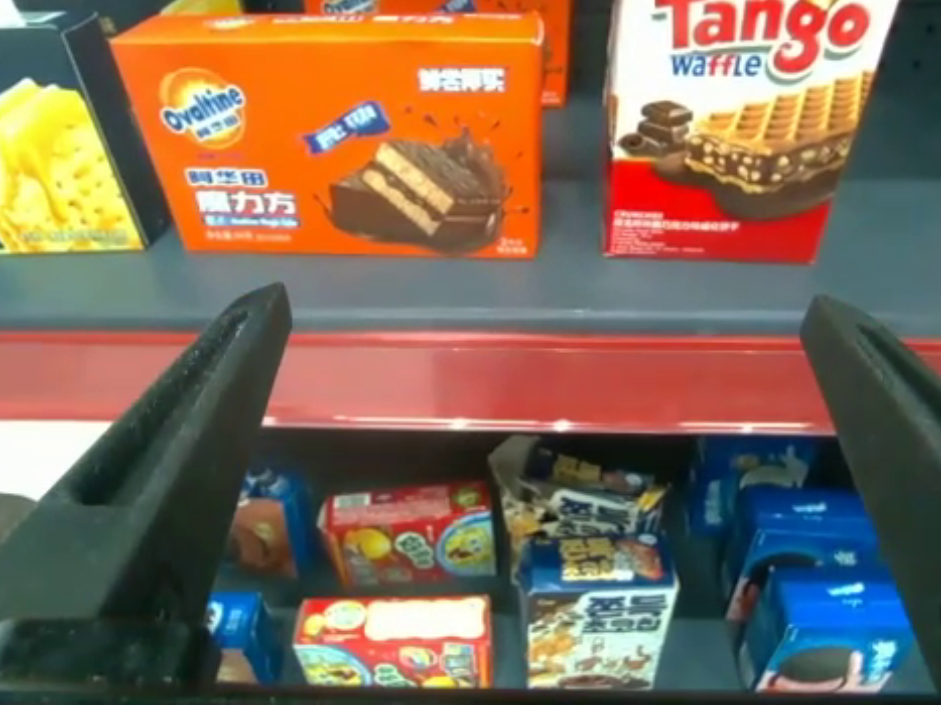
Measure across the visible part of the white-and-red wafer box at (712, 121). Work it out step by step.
Physical span: about 10.1 cm
Edges: (607, 121), (859, 121)
Apparent span = 859 - 607 = 252 px
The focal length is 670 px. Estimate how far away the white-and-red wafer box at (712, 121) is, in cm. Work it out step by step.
Depth = focal length * physical span / apparent span = 670 * 10.1 / 252 = 26.9 cm
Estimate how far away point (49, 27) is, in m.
0.270
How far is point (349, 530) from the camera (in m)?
0.615
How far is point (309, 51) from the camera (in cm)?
26.1
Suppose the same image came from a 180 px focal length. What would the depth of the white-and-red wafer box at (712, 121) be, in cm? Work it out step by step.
Depth = focal length * physical span / apparent span = 180 * 10.1 / 252 = 7.2 cm
